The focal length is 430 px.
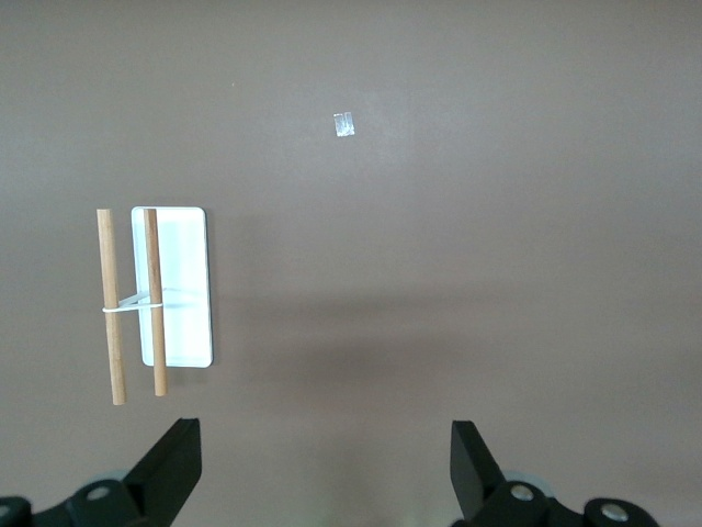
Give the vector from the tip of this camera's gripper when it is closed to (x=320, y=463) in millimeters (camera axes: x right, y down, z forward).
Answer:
(-42, 242, 495)

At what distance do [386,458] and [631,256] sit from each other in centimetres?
46.4

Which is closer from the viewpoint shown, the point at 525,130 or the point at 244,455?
the point at 525,130

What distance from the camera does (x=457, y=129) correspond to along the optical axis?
0.57 m

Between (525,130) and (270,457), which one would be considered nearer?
(525,130)

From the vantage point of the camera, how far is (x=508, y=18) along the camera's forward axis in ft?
1.80

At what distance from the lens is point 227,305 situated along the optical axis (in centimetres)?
62.3

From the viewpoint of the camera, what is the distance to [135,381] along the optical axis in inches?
25.46

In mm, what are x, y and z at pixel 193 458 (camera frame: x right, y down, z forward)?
(-55, 65, 145)

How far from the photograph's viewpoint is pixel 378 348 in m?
0.63

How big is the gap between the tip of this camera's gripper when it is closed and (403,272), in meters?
0.45

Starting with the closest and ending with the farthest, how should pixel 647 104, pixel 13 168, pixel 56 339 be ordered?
pixel 647 104, pixel 13 168, pixel 56 339

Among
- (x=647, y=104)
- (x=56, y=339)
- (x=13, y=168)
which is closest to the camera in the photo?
(x=647, y=104)

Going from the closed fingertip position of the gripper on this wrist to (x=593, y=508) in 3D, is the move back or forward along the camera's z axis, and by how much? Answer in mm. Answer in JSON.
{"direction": "back", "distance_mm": 67}

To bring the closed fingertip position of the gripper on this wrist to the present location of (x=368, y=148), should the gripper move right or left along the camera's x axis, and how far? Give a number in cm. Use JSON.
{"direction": "right", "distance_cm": 2.9}

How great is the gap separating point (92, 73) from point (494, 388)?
28.43 inches

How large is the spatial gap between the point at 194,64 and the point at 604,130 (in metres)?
0.56

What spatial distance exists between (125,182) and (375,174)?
354mm

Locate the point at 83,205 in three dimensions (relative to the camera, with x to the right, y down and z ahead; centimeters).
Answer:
(-38.9, -9.0, 60.6)

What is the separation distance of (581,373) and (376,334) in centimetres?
30.8

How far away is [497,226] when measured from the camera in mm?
592

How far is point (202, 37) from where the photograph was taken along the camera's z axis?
22.24 inches

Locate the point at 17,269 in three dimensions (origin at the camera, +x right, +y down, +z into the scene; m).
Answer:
(-0.500, 0.002, 0.624)

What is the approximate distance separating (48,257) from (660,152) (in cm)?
87.7

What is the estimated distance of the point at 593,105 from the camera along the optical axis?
56.3 centimetres

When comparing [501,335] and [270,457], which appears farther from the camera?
[270,457]

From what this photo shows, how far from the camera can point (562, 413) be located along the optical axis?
633 mm
